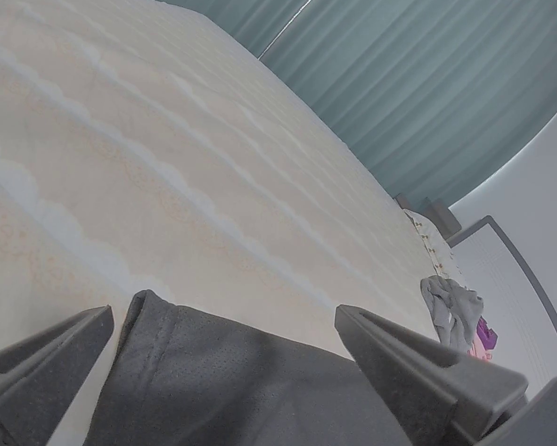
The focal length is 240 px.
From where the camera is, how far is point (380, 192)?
3.581ft

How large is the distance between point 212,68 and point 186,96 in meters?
0.19

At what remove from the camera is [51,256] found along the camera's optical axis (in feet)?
0.26

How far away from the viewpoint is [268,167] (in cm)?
29.8

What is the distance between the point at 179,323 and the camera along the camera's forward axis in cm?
11.0

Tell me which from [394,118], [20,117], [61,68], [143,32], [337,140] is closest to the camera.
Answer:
[20,117]

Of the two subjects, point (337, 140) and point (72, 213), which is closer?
point (72, 213)

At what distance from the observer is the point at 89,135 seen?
0.395 ft

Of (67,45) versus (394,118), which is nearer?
(67,45)

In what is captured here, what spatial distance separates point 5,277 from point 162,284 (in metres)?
0.07

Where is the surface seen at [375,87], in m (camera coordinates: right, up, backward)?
(0.597, 0.763, -1.291)

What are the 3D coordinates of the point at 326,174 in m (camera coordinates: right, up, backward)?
(0.100, 0.097, -0.497)

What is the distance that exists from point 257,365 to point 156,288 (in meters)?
0.07

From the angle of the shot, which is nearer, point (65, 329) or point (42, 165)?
point (65, 329)

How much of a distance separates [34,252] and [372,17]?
160.5 centimetres

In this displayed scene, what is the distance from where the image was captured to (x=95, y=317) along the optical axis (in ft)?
0.23

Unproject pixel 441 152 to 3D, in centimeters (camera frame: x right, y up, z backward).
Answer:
(114.1, 44.1, -153.8)

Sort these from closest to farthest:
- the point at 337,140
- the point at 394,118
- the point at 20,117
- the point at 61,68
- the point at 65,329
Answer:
the point at 65,329
the point at 20,117
the point at 61,68
the point at 337,140
the point at 394,118

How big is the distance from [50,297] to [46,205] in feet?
0.15

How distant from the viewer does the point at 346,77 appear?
1.26 meters

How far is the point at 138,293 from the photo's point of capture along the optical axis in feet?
0.34

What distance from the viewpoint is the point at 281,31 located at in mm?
1118

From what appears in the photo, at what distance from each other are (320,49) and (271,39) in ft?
0.92
